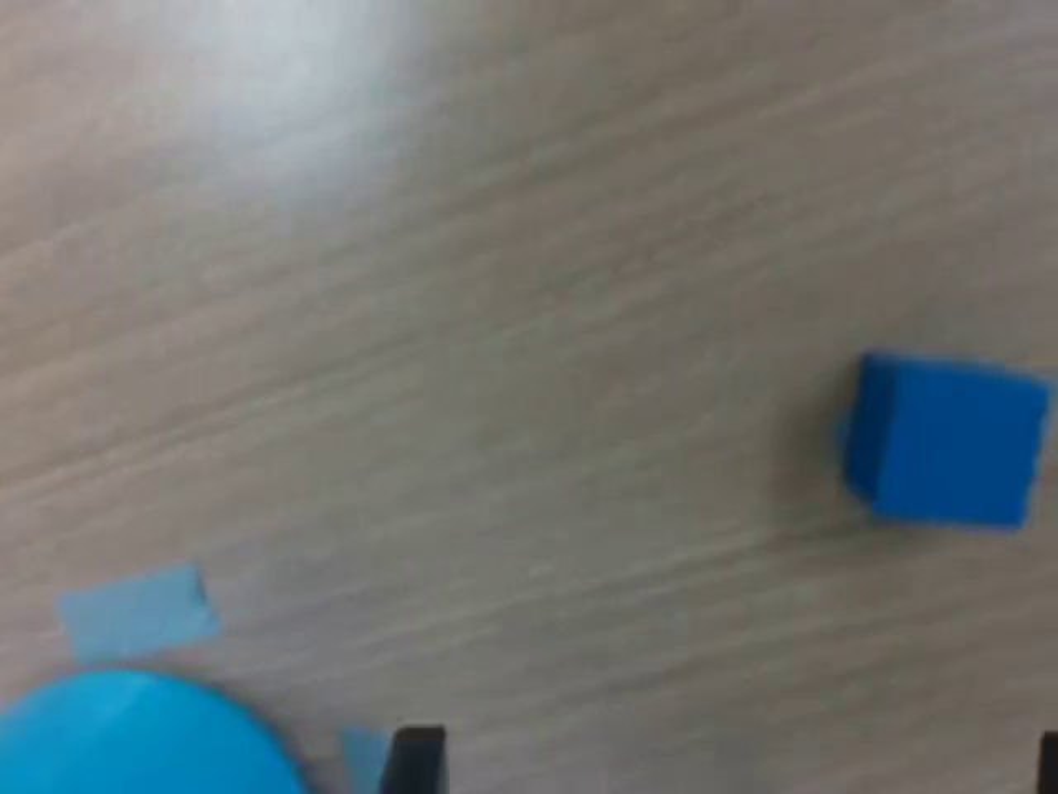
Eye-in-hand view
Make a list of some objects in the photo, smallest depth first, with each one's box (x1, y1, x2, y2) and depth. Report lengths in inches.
- blue cube: [845, 352, 1050, 531]; 6.8 in
- blue round plate: [0, 672, 306, 794]; 7.4 in
- blue tape piece: [58, 564, 220, 662]; 8.6 in
- blue tape piece: [341, 726, 390, 794]; 8.7 in

